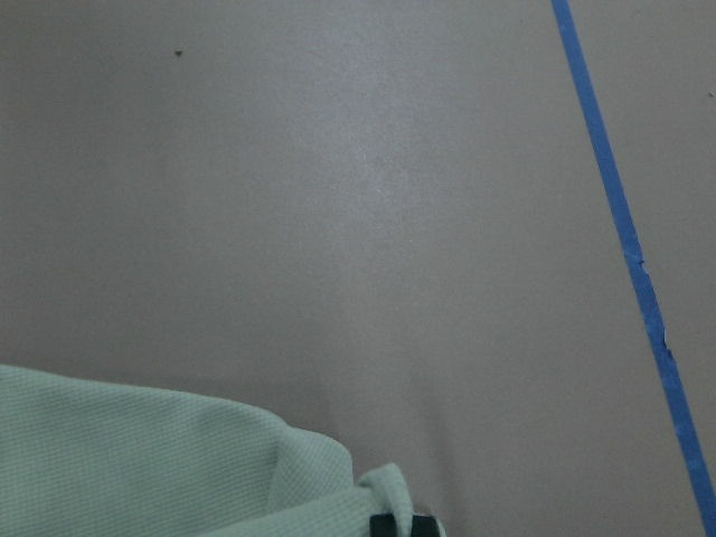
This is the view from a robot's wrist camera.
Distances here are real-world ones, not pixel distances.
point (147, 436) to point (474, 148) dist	21 centimetres.
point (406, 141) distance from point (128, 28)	16 centimetres.
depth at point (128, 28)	27 centimetres.
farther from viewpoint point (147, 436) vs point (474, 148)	Point (474, 148).
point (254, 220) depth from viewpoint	25 centimetres.
